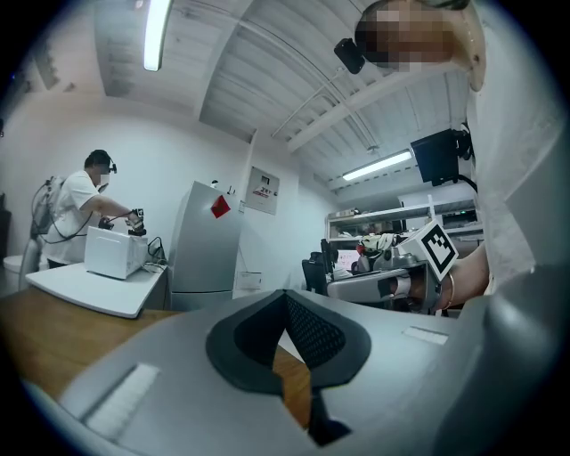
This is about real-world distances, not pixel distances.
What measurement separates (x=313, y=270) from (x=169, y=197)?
2.01 metres

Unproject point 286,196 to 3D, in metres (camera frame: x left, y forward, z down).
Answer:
(-0.018, 2.064, -0.470)

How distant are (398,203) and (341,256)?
2.38 m

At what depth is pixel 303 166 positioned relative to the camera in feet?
9.01

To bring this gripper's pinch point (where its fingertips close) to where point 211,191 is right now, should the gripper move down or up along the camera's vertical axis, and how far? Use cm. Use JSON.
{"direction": "up", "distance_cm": 33.6}

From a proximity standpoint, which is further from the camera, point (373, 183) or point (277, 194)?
point (373, 183)

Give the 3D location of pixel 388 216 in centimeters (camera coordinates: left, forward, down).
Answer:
(-198.9, 220.9, -18.4)

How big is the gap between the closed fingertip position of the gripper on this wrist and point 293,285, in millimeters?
2294

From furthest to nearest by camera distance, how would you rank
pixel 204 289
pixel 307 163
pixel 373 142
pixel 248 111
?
pixel 307 163, pixel 373 142, pixel 248 111, pixel 204 289

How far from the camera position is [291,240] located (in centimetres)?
203.8

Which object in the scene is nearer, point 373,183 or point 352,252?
point 352,252

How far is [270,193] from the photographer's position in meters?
1.87

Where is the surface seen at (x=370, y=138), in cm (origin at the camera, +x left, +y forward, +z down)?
(-138.6, 175.0, -144.0)

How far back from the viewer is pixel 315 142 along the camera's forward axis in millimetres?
2093

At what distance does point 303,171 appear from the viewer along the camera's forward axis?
8.959 ft

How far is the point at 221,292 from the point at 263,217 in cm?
104.1

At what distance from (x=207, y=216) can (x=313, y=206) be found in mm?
2237

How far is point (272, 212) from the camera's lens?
185.3 centimetres

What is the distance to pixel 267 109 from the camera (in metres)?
1.52

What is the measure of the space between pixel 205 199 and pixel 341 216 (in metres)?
2.48

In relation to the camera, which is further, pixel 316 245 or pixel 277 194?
pixel 316 245

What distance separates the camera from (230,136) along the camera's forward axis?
5.814 feet

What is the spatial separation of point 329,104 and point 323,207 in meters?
2.07

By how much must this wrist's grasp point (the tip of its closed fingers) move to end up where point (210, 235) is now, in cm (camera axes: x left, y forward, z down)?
(59.9, 87.6, 1.9)

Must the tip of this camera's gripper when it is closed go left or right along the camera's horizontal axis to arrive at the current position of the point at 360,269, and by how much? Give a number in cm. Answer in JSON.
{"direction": "right", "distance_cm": 56.4}

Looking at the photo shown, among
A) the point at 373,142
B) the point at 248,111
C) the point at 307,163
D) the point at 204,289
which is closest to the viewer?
the point at 204,289

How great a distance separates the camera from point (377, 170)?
2.53m
